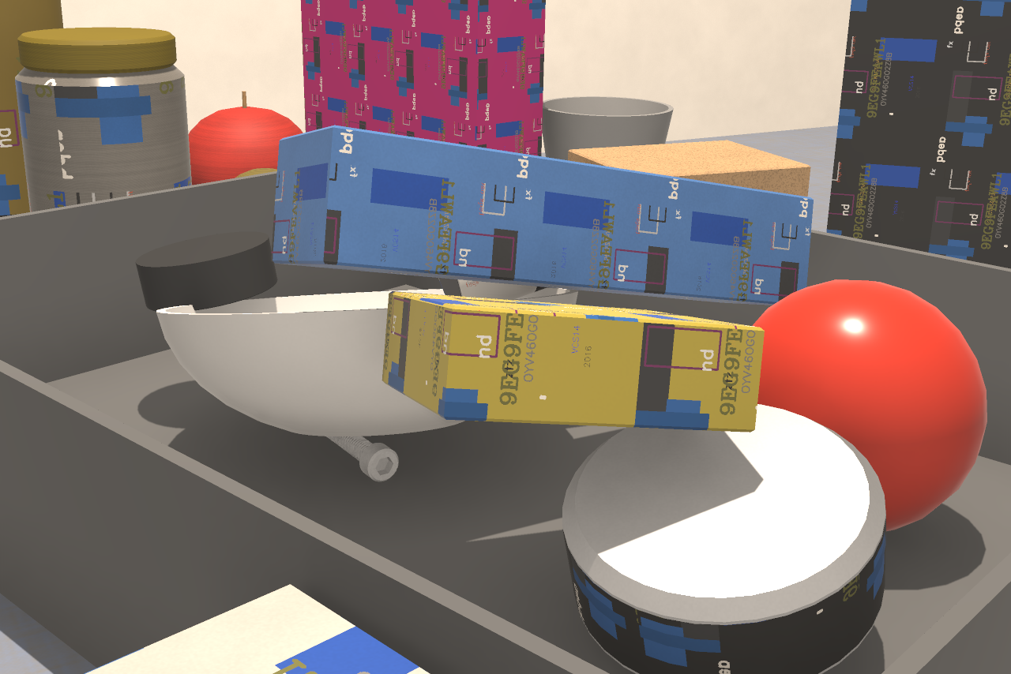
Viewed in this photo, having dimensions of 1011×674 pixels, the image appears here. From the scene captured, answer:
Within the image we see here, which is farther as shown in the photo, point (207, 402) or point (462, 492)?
point (207, 402)

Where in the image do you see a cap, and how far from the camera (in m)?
(207, 271), 0.448 m

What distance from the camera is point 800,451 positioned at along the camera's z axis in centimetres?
32.9

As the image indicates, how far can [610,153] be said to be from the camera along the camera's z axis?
598mm

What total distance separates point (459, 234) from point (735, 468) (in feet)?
0.350

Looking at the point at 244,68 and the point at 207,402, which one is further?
the point at 244,68

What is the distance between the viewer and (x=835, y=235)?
476mm

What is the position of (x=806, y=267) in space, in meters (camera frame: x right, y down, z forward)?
(0.107, -0.025, 0.432)

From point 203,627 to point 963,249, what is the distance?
1.529ft

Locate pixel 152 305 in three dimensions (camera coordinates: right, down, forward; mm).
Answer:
(-134, -12, 460)

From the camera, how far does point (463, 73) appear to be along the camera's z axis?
2.357ft

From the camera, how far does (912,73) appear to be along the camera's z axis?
568mm

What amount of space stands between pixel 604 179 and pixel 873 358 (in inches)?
3.96

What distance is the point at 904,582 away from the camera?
1.199ft

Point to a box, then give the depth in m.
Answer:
[531, 220], 0.374 m

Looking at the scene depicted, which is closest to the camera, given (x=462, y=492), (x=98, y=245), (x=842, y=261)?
(x=462, y=492)

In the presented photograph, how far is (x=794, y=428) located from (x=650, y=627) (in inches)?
2.94

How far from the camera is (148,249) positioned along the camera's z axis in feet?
1.735

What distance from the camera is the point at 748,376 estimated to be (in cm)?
31.3
